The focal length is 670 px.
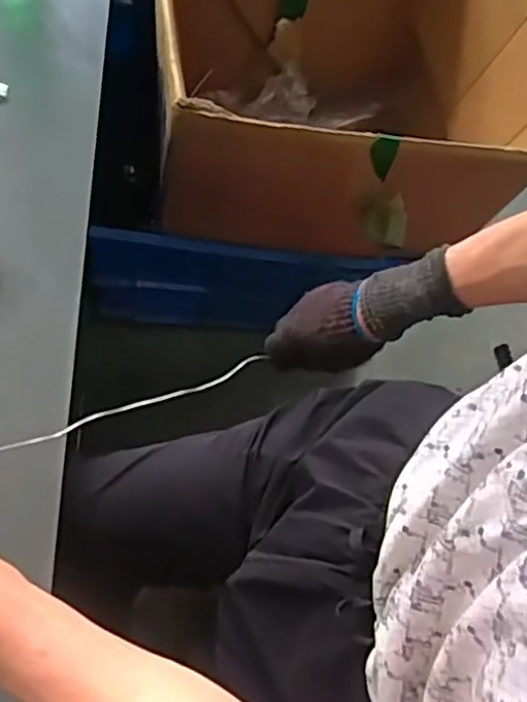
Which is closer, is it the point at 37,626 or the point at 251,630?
the point at 37,626

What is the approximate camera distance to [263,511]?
0.61 meters

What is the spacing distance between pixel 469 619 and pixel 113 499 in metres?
0.37

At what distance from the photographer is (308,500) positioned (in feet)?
1.80

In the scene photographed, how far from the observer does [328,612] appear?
1.673ft

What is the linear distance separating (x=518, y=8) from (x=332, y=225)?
0.49 metres

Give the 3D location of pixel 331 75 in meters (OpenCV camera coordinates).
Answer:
(0.129, -0.538, 1.286)

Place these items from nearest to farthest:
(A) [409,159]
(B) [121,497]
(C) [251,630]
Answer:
1. (C) [251,630]
2. (B) [121,497]
3. (A) [409,159]

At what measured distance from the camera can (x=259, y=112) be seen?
4.323 feet

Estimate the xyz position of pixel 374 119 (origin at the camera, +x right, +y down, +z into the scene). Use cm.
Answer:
(21.1, -45.1, 129.1)

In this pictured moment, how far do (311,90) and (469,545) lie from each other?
1097 mm

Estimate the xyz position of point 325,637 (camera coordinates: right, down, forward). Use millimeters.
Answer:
(42, 205, 510)

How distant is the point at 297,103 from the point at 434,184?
54.0 cm

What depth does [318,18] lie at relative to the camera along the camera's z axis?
1210 mm

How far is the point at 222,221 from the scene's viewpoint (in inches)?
40.78

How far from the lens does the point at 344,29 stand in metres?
1.21

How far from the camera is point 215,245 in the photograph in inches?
42.20

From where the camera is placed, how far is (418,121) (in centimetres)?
129.5

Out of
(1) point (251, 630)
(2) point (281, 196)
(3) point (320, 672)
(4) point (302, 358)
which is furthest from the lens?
(2) point (281, 196)

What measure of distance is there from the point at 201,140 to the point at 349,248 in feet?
1.12

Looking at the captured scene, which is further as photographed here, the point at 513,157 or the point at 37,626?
the point at 513,157

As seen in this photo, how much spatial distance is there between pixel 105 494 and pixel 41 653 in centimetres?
26.4

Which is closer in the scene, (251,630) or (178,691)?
(178,691)
